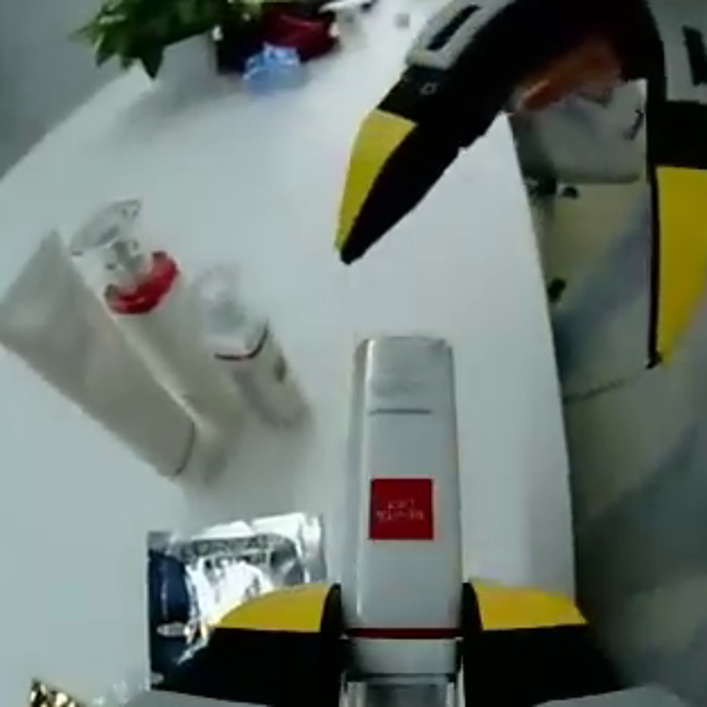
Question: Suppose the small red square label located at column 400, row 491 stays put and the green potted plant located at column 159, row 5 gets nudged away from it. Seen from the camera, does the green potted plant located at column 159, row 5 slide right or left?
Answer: Left

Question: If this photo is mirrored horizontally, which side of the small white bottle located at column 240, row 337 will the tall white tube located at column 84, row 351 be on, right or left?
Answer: Right

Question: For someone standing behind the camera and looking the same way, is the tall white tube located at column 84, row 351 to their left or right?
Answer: Left

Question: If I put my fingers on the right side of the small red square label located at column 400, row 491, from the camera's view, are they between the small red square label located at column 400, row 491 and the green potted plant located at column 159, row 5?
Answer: No

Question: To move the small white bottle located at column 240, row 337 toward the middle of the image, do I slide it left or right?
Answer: Right

